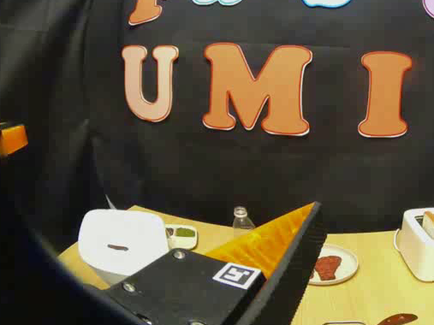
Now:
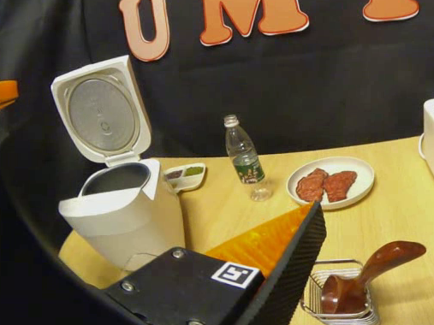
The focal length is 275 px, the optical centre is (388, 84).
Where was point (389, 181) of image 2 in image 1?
[370, 268]
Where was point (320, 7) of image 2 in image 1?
[320, 114]
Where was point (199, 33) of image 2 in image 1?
[203, 114]
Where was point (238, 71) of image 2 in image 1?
[236, 154]
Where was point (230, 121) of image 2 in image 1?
[239, 212]
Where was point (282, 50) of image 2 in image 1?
[280, 147]
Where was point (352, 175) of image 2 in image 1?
[338, 260]
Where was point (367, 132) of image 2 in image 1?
[347, 225]
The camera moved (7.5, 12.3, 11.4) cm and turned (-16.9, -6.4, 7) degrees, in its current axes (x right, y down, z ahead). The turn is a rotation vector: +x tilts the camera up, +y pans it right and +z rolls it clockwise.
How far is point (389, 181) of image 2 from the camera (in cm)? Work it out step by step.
In image 1: (370, 268)
Lens distortion: too large to triangulate
Depth by eye ≈ 55.6 cm
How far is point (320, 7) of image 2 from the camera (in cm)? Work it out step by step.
In image 1: (320, 114)
Lens distortion: too large to triangulate
Depth by eye ≈ 72.1 cm
